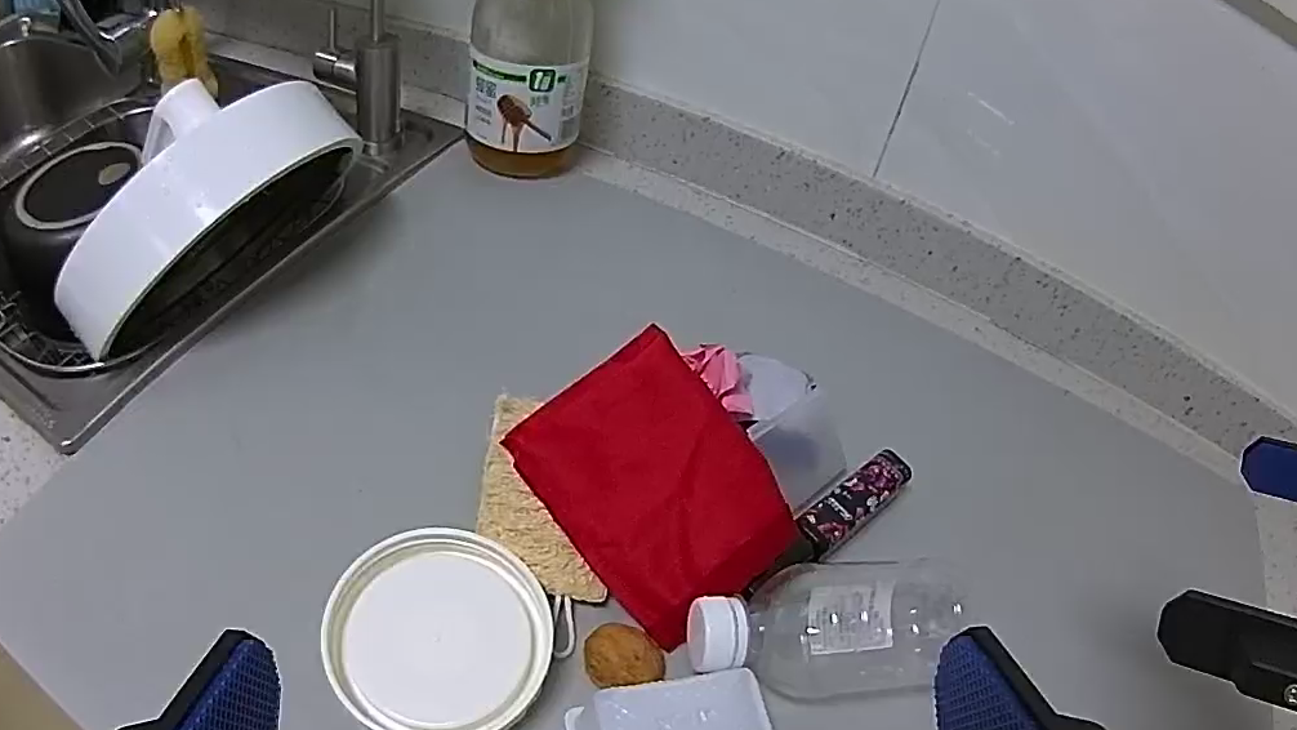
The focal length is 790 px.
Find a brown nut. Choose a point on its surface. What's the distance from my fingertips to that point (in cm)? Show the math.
Where the fingertips would meet: at (608, 628), depth ≈ 13.1 cm
Brown nut: at (623, 655), depth ≈ 32.7 cm
Forward = object depth - fingertip depth = 32.7 - 13.1 = 19.6 cm
Right of the fingertips ≈ 0.6 cm
Down from the fingertips ≈ 6.5 cm
Total distance = sqrt(forward^2 + right^2 + down^2) = sqrt(19.6^2 + 0.6^2 + 6.5^2) = 20.7 cm
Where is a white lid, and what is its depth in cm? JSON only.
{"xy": [440, 640], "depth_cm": 31.7}
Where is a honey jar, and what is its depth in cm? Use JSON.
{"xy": [530, 59], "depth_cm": 49.7}
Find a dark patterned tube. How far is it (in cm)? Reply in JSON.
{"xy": [852, 498], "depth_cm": 39.2}
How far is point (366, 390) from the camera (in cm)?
41.9
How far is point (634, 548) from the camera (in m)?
0.345
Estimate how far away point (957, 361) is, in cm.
51.3
